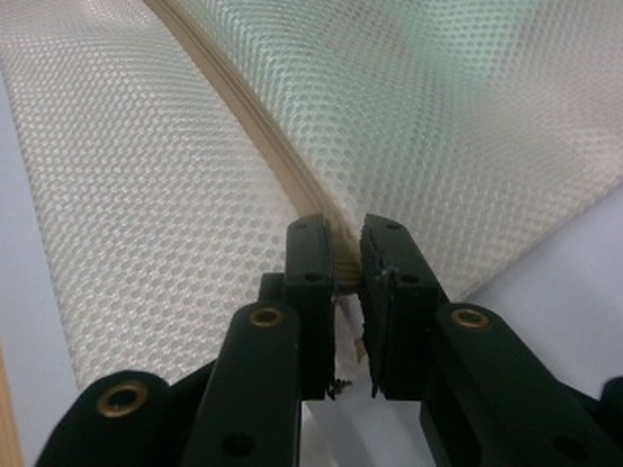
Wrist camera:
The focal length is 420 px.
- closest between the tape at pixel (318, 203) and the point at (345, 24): the tape at pixel (318, 203)
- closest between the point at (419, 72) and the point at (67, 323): the point at (67, 323)
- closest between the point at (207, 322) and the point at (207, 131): the point at (207, 322)
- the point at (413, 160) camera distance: 6 inches
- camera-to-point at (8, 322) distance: 6 inches
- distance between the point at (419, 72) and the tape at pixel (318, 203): 3 inches
